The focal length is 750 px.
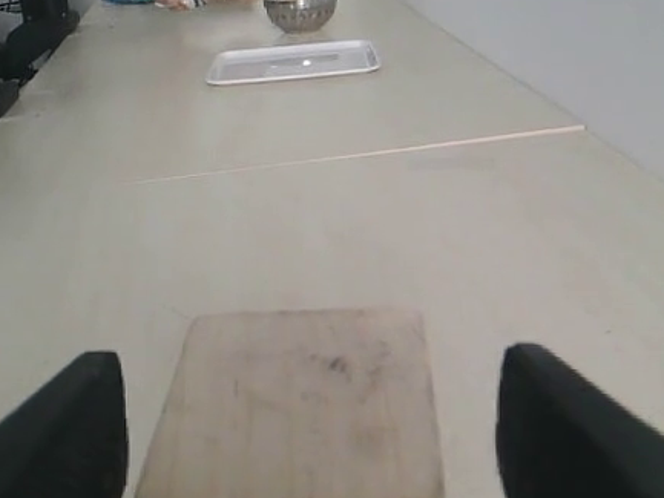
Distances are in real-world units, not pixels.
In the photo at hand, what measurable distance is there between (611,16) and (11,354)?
1.988ft

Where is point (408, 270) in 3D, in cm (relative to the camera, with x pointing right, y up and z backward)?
(5.9, -1.6, -58.8)

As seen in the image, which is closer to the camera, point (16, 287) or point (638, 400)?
point (638, 400)

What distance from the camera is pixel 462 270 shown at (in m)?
0.585

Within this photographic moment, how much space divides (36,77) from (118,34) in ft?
0.976

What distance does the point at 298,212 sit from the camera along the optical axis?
0.694m

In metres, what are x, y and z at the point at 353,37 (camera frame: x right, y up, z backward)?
(0.037, 0.363, -1.278)

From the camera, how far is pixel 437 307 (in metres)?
0.542

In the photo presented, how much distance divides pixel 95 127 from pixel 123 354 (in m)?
0.519

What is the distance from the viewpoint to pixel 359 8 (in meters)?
1.479

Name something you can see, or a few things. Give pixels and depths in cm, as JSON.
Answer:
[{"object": "white tray", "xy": [293, 62], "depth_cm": 115.2}, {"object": "metal bowl", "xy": [301, 8], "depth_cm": 132.3}, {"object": "small cube", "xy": [298, 423], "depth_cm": 11.9}]

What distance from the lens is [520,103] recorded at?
904 mm

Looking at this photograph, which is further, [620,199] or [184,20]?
[184,20]

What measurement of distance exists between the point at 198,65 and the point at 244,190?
21.17 inches

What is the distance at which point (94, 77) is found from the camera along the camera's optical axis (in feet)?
3.895

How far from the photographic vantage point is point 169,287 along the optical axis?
0.594m

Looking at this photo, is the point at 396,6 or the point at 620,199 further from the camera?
the point at 396,6

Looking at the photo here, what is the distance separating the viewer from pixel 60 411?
0.368 feet
